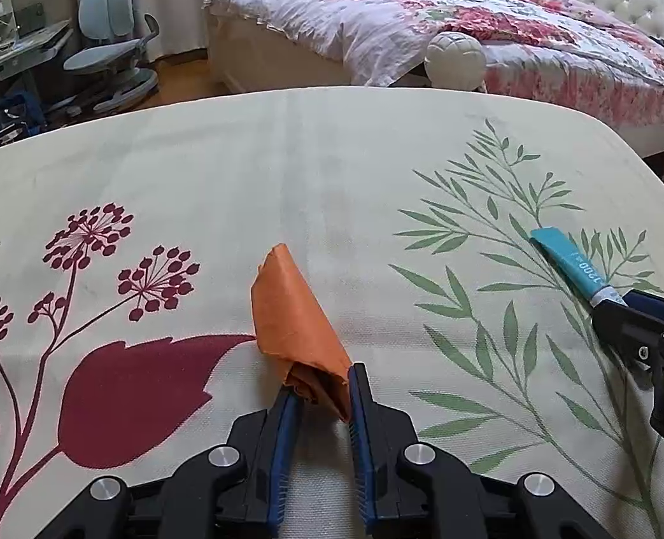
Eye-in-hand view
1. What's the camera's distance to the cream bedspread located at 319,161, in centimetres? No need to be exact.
23 cm.
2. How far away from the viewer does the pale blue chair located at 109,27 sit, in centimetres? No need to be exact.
169 cm.
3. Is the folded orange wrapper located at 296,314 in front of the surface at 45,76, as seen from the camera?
Yes.
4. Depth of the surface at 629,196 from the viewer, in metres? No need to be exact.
0.23 m.
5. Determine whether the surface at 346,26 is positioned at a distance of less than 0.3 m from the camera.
No.
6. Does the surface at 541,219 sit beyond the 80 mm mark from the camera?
Yes.
